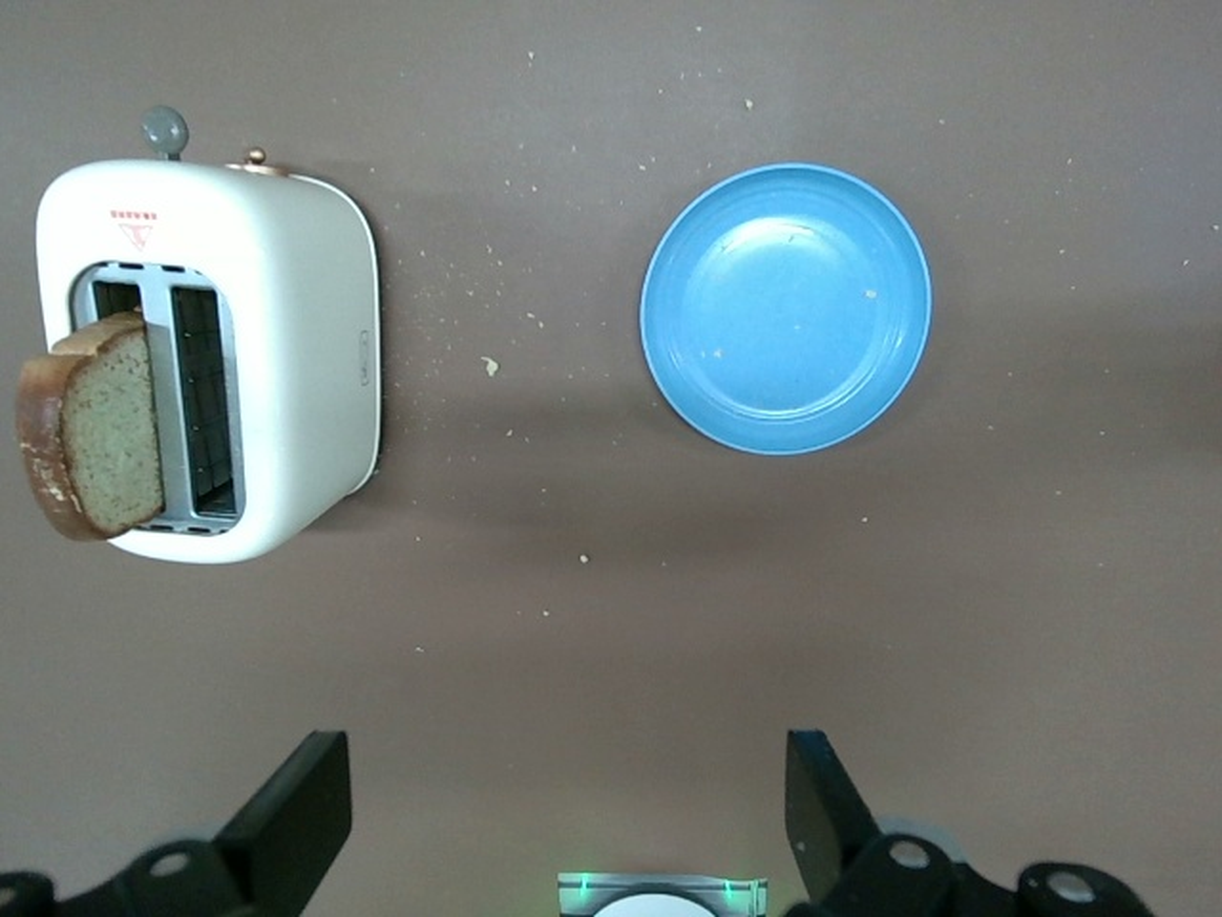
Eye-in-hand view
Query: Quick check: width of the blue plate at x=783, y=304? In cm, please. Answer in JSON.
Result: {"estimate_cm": 19.9}
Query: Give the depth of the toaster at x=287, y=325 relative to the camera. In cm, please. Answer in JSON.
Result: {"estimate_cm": 40.2}
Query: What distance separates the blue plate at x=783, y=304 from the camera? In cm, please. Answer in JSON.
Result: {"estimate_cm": 52.3}
